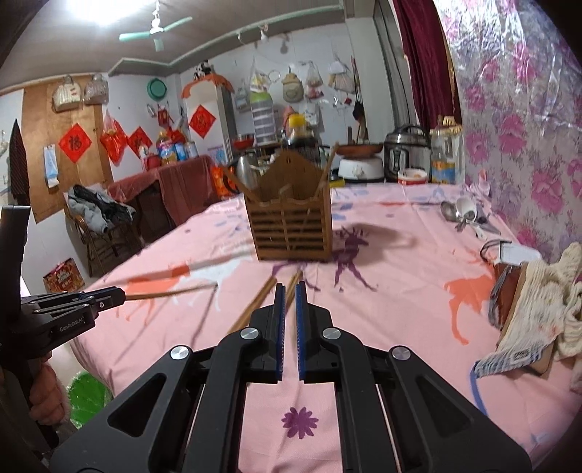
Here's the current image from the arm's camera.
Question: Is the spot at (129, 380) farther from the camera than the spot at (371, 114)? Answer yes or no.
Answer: No.

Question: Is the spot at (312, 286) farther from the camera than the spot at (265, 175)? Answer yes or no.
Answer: No.

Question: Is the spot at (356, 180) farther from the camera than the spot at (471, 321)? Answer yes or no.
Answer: Yes.

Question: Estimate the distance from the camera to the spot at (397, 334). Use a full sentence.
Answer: The spot at (397, 334) appears at a camera distance of 0.220 metres.

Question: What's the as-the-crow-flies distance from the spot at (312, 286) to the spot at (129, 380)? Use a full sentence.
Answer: In the real scene, the spot at (312, 286) and the spot at (129, 380) are separated by 0.304 metres, point to point.

